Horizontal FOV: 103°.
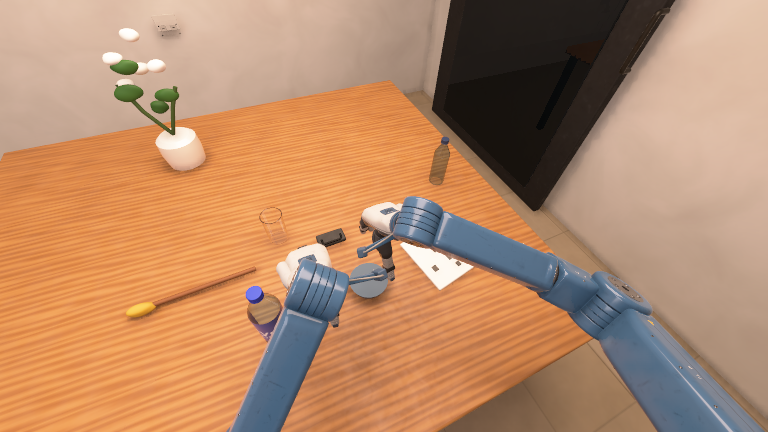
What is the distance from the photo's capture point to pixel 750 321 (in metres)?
1.380

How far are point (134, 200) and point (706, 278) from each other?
2582 millimetres

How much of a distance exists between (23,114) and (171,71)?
0.954 meters

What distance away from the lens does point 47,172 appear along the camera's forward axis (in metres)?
1.284

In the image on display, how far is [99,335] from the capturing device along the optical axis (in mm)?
877

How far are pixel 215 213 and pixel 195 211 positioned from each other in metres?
0.079

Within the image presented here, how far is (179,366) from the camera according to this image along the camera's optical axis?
2.734ft

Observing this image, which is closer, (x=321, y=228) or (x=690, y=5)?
(x=321, y=228)

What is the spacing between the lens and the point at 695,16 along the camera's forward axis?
124.5cm

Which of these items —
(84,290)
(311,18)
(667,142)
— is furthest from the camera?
(311,18)

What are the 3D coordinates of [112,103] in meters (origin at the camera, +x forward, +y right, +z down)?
(2.203, -1.953, -0.809)

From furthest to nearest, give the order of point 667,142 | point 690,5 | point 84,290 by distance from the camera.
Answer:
point 667,142 > point 690,5 > point 84,290

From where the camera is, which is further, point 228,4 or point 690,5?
point 228,4

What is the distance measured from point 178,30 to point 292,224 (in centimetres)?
188.9

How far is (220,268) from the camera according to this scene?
3.373 feet

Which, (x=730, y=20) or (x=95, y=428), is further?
(x=730, y=20)

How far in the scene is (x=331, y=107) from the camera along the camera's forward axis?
1.685 metres

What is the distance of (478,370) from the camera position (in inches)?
33.68

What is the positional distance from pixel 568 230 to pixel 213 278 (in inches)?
84.66

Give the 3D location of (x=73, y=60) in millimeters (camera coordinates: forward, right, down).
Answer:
(1954, -1981, -992)

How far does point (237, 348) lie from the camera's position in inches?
34.19

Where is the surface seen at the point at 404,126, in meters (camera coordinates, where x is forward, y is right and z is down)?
(1.596, 0.107, -0.466)

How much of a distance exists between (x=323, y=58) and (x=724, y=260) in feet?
9.354
